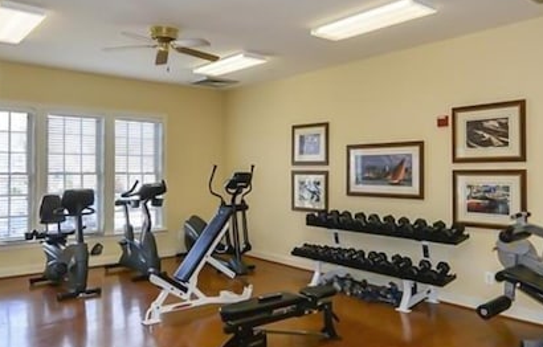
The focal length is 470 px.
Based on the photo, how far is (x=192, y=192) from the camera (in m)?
7.86

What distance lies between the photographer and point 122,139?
7177 millimetres

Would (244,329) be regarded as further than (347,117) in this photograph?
No

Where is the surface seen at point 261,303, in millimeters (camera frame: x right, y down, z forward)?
(-73, 980, 3500)

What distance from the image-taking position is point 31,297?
517 cm

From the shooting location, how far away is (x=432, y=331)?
13.1 feet

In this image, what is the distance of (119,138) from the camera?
23.5ft

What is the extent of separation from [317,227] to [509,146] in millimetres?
2510

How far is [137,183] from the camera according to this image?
6626 millimetres

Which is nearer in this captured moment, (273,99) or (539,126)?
(539,126)

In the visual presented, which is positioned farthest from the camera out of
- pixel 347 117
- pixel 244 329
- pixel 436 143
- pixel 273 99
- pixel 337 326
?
pixel 273 99

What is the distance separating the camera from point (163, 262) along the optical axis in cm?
715

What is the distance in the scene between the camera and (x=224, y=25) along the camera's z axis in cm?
457

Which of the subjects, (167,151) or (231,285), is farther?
(167,151)

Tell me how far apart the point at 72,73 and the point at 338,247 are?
432 centimetres

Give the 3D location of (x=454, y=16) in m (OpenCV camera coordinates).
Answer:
(1.62, -1.38, 4.23)

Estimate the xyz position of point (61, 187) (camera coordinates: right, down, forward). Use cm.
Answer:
(-288, 20, 660)

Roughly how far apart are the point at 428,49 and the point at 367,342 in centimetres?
316

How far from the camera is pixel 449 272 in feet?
15.6

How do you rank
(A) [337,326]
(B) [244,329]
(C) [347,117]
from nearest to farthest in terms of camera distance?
(B) [244,329]
(A) [337,326]
(C) [347,117]

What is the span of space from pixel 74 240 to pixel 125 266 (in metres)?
0.76

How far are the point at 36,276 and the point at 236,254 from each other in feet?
8.52

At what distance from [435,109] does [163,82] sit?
13.9ft
